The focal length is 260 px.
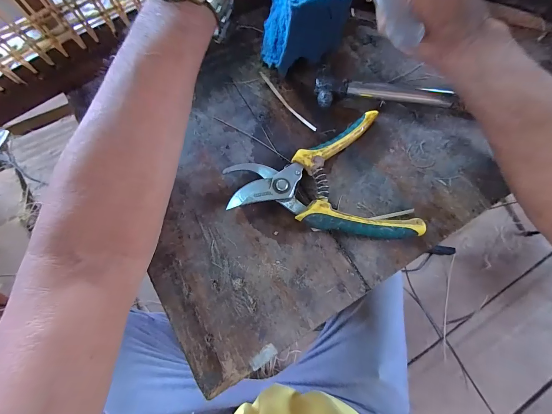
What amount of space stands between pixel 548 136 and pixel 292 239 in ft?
0.768

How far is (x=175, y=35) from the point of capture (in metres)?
0.189

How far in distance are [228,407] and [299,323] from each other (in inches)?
12.44

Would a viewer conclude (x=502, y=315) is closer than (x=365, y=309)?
No

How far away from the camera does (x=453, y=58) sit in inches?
9.64

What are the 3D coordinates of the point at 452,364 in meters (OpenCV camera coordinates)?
(0.572, 0.512, 0.852)

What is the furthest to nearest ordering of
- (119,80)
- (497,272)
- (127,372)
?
1. (497,272)
2. (127,372)
3. (119,80)

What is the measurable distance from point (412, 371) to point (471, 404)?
0.557 feet

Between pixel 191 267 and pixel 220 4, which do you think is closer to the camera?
pixel 220 4

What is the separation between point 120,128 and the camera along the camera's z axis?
189 millimetres

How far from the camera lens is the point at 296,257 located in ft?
0.826

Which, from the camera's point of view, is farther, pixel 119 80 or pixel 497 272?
pixel 497 272

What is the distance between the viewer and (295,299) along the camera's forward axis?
0.240 m

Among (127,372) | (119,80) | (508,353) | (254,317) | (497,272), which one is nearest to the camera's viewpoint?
(119,80)

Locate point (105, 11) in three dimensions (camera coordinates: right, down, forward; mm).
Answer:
(-166, -191, 256)

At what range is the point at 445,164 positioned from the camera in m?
0.284

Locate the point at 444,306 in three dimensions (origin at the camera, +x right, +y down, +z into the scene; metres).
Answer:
(0.595, 0.350, 0.928)

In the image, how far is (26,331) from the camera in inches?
6.18

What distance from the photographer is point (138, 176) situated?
0.668ft

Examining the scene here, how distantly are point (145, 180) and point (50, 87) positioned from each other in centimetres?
18.4

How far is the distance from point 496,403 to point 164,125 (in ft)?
3.873

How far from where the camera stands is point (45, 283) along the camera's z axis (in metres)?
0.175

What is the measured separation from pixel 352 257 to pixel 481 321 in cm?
96.2
